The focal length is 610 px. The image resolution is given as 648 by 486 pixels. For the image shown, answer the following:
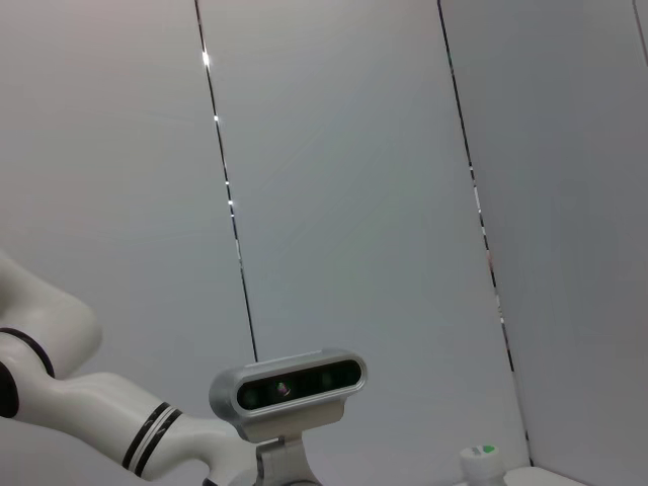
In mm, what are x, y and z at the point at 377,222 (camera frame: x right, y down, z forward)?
(75, -36, 989)

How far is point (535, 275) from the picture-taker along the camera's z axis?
0.910 meters

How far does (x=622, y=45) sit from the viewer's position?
0.677 metres

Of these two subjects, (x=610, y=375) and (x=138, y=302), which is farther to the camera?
(x=138, y=302)

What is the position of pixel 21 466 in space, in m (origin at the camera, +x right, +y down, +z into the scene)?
(-0.421, 0.302, 0.841)

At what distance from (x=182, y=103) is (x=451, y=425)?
0.658m

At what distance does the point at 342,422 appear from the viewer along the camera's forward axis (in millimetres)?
954

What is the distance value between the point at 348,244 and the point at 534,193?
28.8 cm

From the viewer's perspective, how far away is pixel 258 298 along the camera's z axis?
3.087 ft

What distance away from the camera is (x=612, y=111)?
70.6cm

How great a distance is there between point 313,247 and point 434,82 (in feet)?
1.140

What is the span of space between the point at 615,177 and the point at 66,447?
2.604ft

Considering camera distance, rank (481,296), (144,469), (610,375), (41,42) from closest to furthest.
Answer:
(144,469) < (610,375) < (41,42) < (481,296)

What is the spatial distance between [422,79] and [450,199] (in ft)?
0.676

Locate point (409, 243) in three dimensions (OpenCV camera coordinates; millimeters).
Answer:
(128, -2, 998)

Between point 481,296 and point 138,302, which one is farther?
point 481,296

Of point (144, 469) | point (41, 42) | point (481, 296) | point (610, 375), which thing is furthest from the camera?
point (481, 296)

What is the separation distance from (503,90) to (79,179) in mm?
632

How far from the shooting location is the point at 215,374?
36.25 inches

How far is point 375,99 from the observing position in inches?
39.55

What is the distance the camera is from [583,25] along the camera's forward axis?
0.730m

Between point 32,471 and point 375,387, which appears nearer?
point 32,471

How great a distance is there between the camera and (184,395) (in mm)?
907
